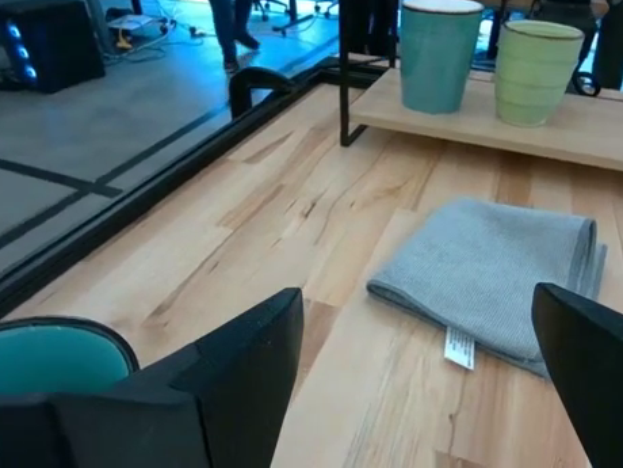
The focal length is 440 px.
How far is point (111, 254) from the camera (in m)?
0.377
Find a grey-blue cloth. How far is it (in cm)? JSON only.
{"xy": [466, 270], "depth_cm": 35.7}
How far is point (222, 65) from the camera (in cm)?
346.2
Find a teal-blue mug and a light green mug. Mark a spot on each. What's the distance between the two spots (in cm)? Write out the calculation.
Teal-blue mug: pixel (442, 19), depth: about 46.3 cm
Light green mug: pixel (541, 45), depth: about 45.9 cm
Difference across the image: about 10.7 cm
Depth difference = 46.3 - 45.9 = 0.4 cm
Straight-line distance = sqrt(difference across the image^2 + depth difference^2) = sqrt(10.7^2 + 0.4^2) = 10.7 cm
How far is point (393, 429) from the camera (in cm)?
26.3
